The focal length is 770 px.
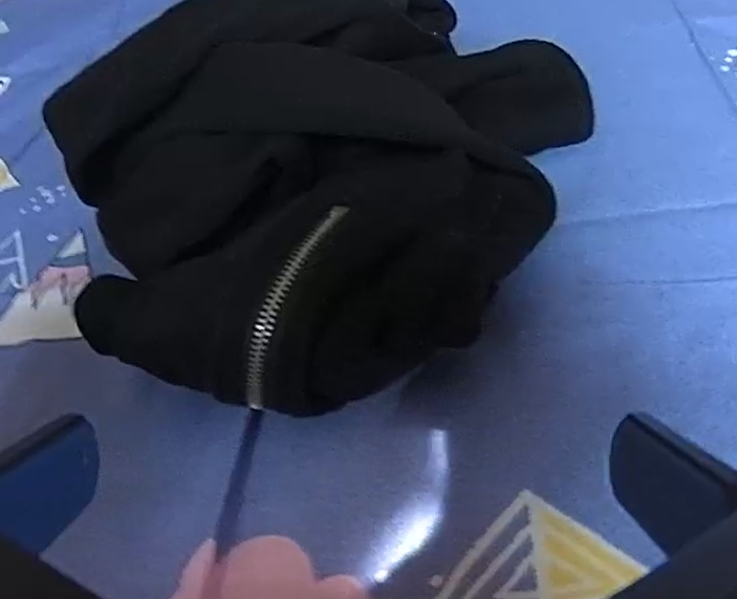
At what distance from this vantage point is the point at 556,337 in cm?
27.6

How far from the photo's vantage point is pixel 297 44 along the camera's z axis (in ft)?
1.027

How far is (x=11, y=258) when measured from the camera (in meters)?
0.408

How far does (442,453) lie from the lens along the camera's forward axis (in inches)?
9.84

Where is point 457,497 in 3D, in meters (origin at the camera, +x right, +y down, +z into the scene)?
(0.028, 0.062, 0.236)

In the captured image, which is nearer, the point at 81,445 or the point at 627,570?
the point at 81,445

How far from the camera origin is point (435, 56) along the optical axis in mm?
368

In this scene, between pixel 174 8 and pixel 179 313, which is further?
pixel 174 8

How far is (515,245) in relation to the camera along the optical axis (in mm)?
298

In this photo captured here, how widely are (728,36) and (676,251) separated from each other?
197 mm

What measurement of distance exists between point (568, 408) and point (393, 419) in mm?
60

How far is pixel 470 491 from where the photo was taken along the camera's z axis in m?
0.237

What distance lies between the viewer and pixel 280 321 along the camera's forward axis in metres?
0.248

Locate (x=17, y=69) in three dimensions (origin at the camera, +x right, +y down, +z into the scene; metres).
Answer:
(-0.321, -0.204, 0.634)

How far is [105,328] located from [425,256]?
123 millimetres

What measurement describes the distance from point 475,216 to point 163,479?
0.487ft

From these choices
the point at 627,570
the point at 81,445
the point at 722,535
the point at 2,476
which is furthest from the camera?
the point at 627,570
